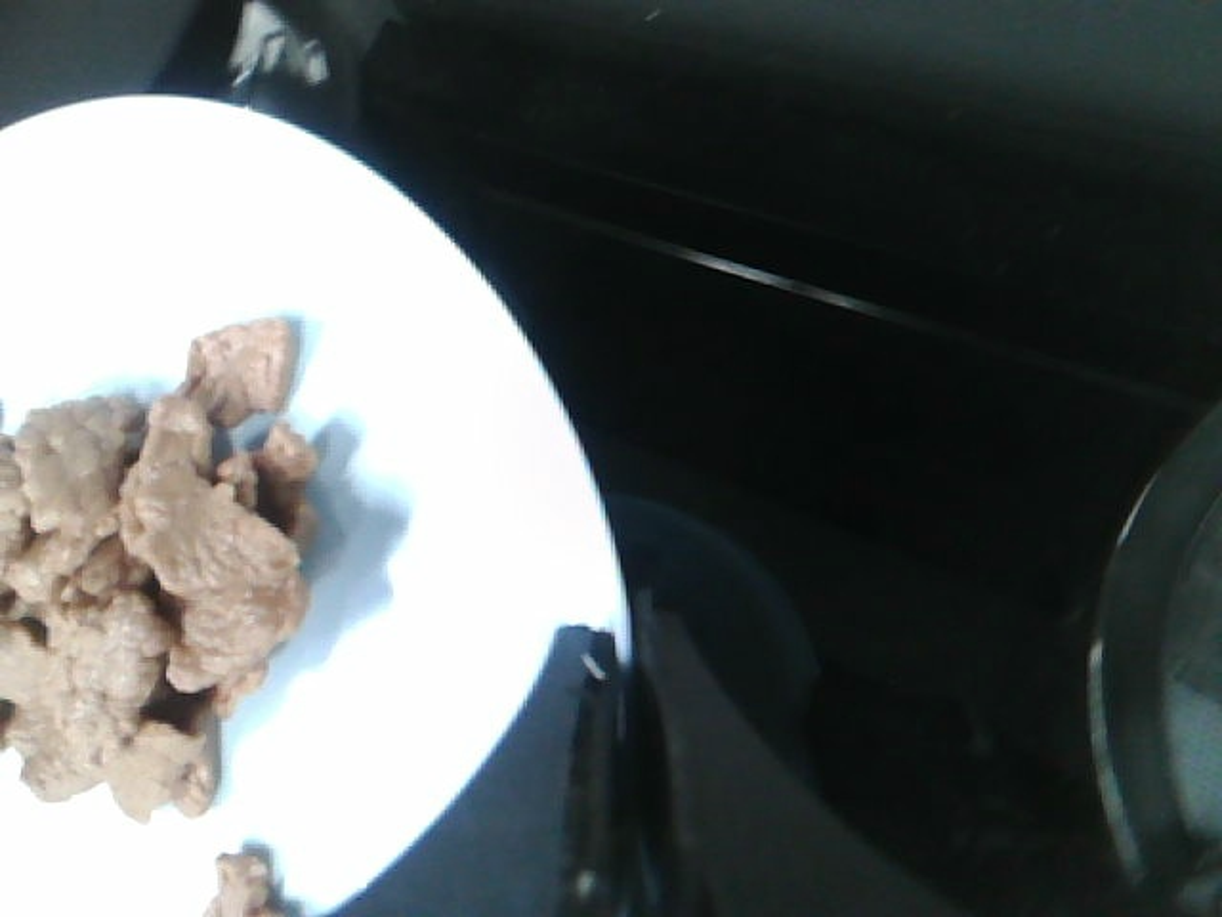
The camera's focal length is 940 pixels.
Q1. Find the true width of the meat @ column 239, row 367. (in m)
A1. 0.013 metres

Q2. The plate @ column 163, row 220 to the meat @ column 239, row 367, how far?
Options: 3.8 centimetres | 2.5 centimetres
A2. 2.5 centimetres

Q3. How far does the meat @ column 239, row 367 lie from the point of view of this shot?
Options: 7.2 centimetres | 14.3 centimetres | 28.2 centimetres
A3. 14.3 centimetres

